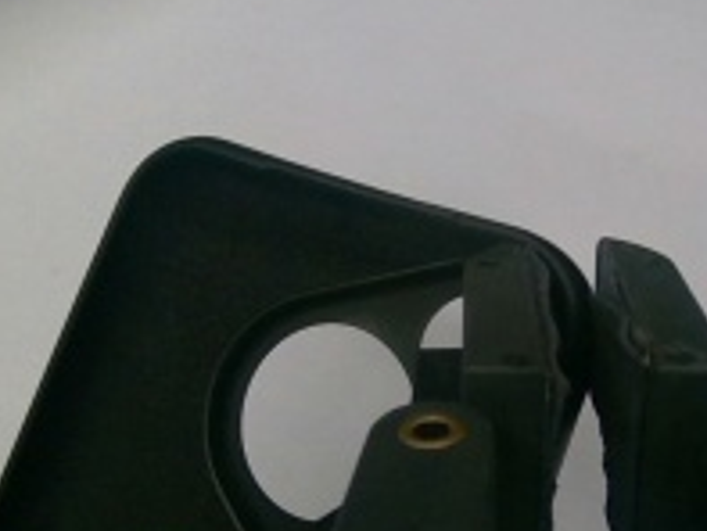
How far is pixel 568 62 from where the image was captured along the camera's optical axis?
28.0cm

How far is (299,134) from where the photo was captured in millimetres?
274

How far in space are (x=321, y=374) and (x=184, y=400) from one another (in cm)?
12.1

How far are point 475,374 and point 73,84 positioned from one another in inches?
10.46

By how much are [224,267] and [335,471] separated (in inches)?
4.49

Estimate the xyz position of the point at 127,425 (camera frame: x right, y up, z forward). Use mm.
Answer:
(-25, -19, 96)

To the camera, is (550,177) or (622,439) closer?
(622,439)

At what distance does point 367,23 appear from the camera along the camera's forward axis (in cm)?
30.8

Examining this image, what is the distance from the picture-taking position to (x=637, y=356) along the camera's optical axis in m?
0.08

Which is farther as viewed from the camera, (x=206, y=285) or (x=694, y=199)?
(x=694, y=199)

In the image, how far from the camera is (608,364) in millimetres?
85

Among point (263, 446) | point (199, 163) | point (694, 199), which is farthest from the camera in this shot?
point (694, 199)

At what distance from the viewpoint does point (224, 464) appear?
93 millimetres

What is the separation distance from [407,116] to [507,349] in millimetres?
205

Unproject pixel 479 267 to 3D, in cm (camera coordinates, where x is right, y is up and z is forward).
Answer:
(1.5, 0.0, 8.9)

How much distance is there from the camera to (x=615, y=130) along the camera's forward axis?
256mm

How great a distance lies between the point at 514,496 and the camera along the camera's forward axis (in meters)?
0.08

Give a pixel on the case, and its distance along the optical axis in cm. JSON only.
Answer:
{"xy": [181, 421], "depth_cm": 9.5}
